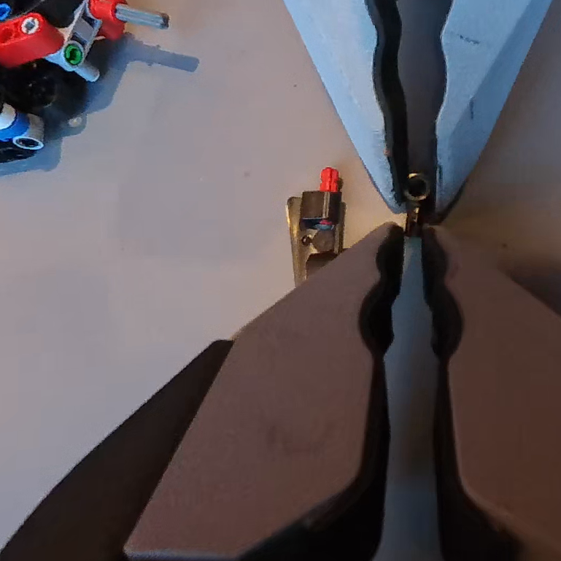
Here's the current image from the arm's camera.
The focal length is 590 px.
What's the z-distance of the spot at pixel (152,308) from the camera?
177 millimeters.
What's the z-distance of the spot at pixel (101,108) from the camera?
201 millimeters.
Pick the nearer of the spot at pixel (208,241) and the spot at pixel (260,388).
The spot at pixel (260,388).
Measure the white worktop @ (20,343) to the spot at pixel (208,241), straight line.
62 millimeters.
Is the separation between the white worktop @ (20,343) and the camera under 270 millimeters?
Yes.
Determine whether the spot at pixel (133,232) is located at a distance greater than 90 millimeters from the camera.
Yes.
